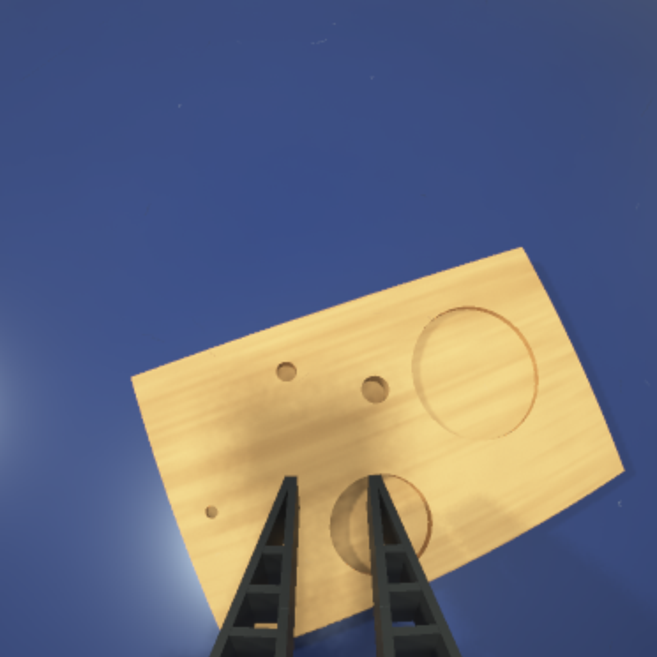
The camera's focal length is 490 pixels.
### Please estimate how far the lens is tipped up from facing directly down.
approximately 20 deg

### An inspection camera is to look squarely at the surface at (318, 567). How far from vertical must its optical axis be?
approximately 0 deg

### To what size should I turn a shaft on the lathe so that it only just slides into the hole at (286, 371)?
approximately 0.7 centimetres

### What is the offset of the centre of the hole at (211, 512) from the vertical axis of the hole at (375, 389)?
approximately 7.2 centimetres

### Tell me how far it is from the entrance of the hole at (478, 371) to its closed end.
approximately 0.3 centimetres

